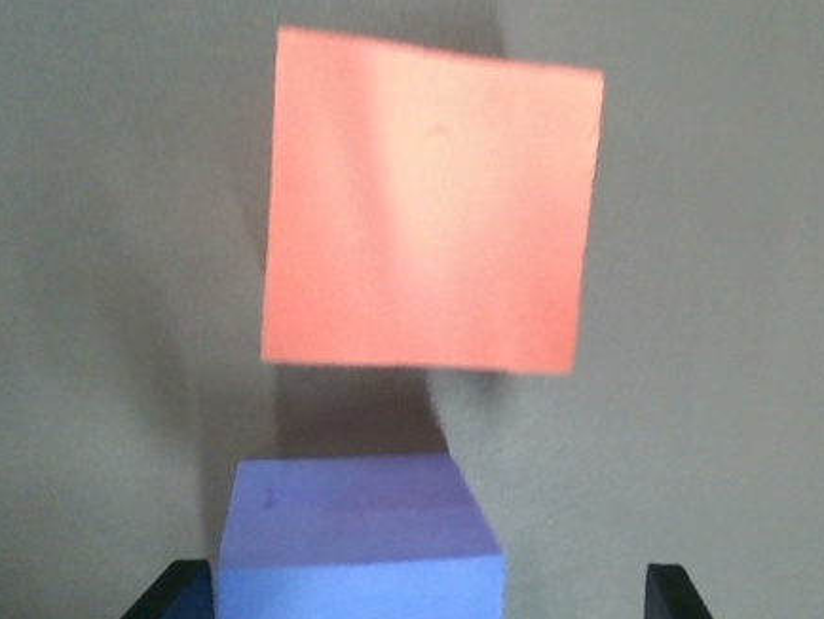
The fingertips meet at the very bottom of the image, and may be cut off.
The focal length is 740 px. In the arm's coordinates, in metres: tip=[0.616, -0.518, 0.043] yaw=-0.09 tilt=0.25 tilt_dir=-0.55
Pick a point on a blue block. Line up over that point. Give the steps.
Blue block: pixel (361, 576)
Spot straight below the gripper: (428, 605)
Gap right in the picture: about -0.014 m
Gap up in the picture: about 0.015 m
Picture right, in the arm's axes = (cos(yaw), sin(yaw)) = (cos(-0.09), sin(-0.09)) = (0.996, -0.090)
Picture up, in the arm's axes = (-sin(yaw), cos(yaw)) = (0.090, 0.996)
Move = gap right * picture right + gap up * picture up = -0.014 * (0.996, -0.090) + 0.015 * (0.090, 0.996) = (-0.013, 0.016) m
Goal = tip + move = (0.616, -0.518) + (-0.013, 0.016) = (0.603, -0.502) m
Length of the move = sqrt((-0.013)^2 + 0.016^2) = 0.021 m
Lined up before moving (within 0.02 m)? 0.021 >= 0.02, so no
